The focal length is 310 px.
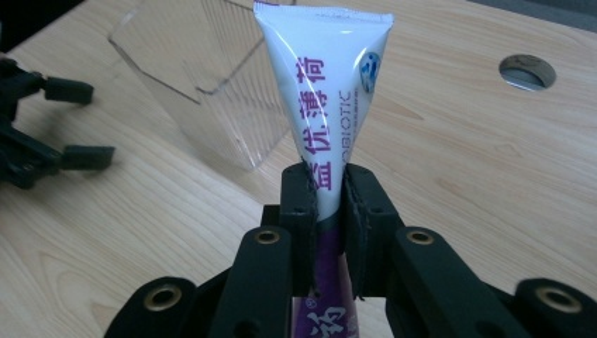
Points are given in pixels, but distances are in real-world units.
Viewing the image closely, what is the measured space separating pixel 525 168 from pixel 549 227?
0.165 feet

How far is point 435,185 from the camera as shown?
25.0 cm

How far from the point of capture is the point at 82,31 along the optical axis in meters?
0.40

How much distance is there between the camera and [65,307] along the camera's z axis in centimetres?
23.2

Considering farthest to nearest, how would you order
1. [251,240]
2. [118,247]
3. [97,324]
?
[118,247] → [97,324] → [251,240]

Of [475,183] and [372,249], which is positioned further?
[475,183]

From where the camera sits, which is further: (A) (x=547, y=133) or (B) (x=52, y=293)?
(A) (x=547, y=133)

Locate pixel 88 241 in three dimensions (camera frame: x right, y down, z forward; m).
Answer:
(-0.176, 0.061, 0.255)

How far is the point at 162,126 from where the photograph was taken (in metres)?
0.31

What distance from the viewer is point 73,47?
1.266ft

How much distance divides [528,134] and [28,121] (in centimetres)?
50.2

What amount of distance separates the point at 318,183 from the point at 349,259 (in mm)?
24

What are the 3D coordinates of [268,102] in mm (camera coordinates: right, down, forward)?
(-22, -50, 230)

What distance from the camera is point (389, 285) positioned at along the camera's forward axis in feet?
0.25

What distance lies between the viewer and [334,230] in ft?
0.30

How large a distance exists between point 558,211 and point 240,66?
256 mm

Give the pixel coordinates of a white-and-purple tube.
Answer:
[324,111]

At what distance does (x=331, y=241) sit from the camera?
9.2cm
